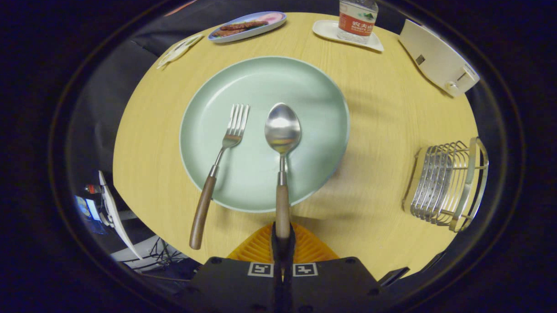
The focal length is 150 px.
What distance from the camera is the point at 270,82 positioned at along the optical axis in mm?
162

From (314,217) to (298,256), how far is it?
69 millimetres

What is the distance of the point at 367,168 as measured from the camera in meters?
0.137

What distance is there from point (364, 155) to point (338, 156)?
0.134 ft

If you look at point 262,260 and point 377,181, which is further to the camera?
point 377,181

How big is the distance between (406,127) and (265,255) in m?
0.222

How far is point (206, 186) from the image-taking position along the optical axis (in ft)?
0.429

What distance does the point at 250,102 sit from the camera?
6.45 inches

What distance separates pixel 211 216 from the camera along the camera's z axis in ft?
0.528

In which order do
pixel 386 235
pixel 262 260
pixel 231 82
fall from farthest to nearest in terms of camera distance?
1. pixel 231 82
2. pixel 386 235
3. pixel 262 260

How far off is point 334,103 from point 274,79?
8.2 centimetres

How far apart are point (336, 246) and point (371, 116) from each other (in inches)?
7.17

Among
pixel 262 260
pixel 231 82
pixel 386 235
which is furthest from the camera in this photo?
pixel 231 82

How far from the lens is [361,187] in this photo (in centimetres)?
13.6

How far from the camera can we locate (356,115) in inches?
5.77

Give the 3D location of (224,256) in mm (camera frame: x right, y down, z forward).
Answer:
(-81, 165, 151)

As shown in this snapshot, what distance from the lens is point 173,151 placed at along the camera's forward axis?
0.187 m

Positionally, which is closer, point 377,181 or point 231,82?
point 377,181

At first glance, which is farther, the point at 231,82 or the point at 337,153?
the point at 231,82

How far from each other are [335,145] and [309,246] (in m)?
0.106

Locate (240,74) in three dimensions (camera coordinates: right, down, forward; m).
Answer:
(-0.053, -0.128, 0.163)

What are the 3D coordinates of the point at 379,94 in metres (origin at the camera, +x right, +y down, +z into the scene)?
(0.133, -0.098, 0.144)

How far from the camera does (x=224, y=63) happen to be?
0.195 metres
